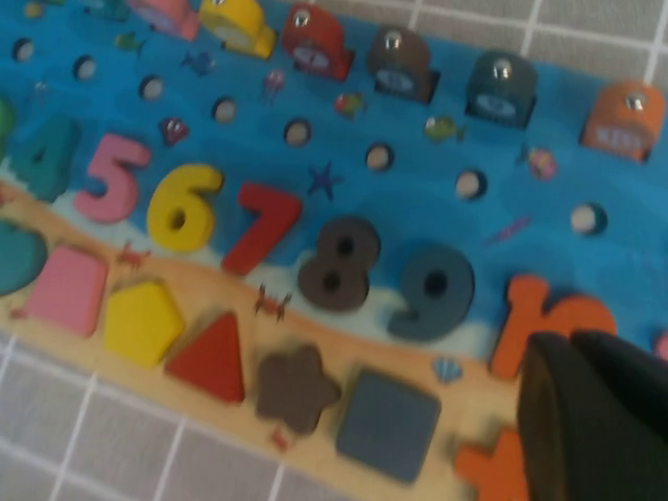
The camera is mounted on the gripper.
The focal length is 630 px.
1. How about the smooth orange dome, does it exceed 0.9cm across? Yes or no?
yes
